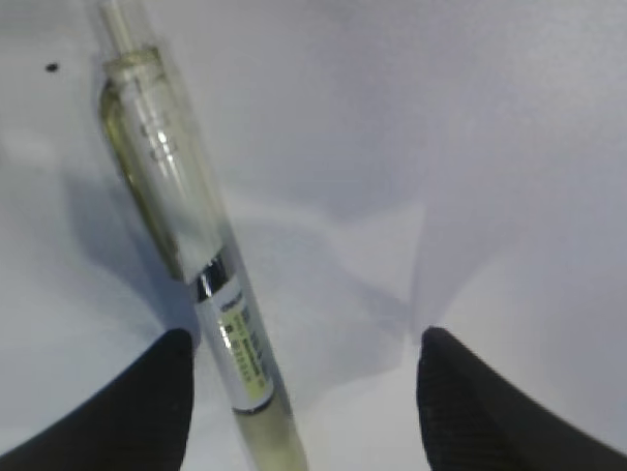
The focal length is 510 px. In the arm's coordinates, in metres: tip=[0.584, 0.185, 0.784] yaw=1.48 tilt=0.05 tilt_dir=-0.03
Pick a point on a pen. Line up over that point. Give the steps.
Pen: at (149, 128)
Going straight down, the gripper lands at: (305, 345)
Error right in the image ≈ -0.031 m
Error up in the image ≈ 0.056 m
Image right, in the arm's axes = (cos(yaw), sin(yaw)) = (cos(1.48), sin(1.48)) = (0.091, 0.996)
Image up, in the arm's axes = (-sin(yaw), cos(yaw)) = (-0.996, 0.091)
Move = error right · image right + error up · image up = -0.031 · (0.091, 0.996) + 0.056 · (-0.996, 0.091) = (-0.059, -0.026) m
Target = tip + move = (0.584, 0.185) + (-0.059, -0.026) = (0.525, 0.159) m
Length of the move = √((-0.059)² + (-0.026)²) = 0.064 m
Lined up before the move (within 0.02 m)? 0.064 ≥ 0.02, so no
